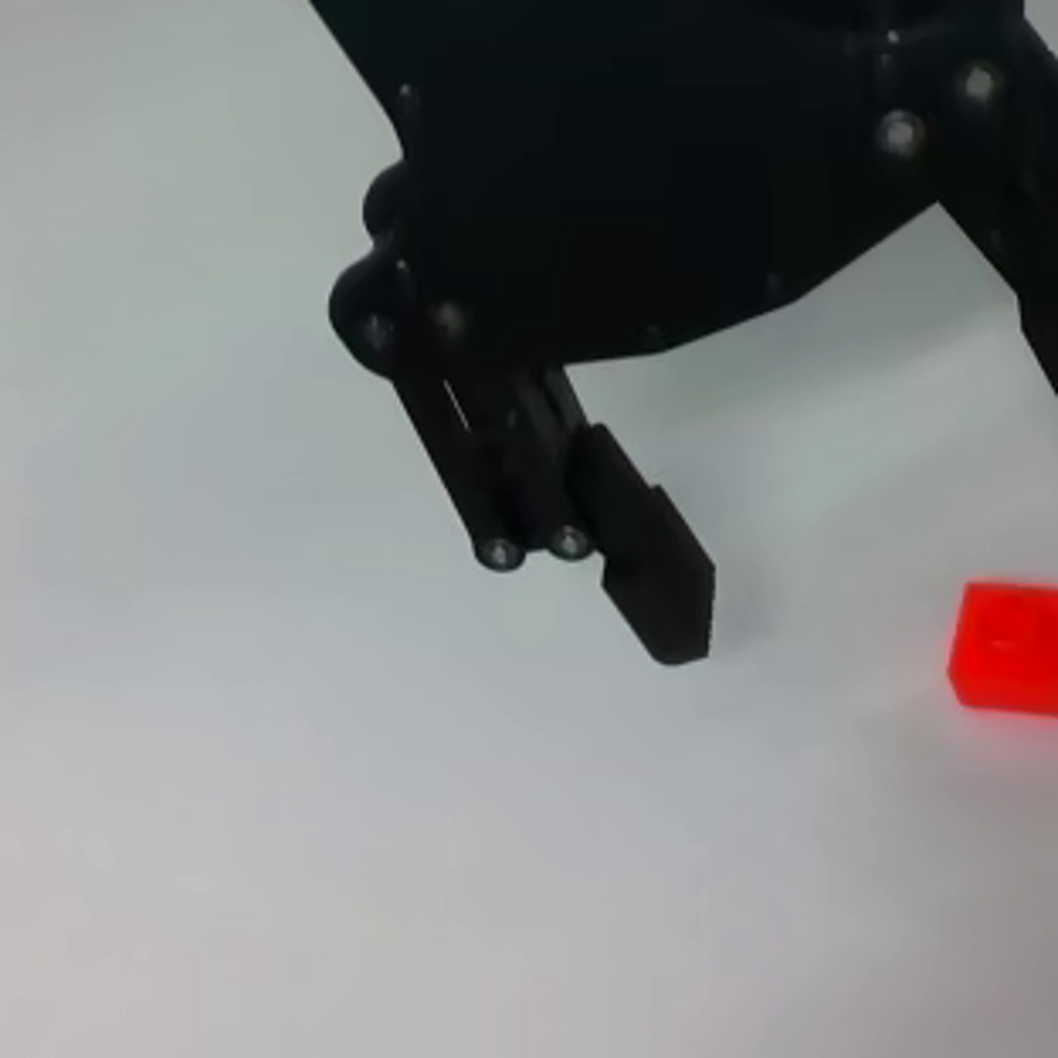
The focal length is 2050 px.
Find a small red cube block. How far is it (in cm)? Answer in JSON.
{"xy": [1025, 635], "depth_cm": 28.6}
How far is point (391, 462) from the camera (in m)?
0.368
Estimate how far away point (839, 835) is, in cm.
28.8
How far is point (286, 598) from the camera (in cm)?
35.8
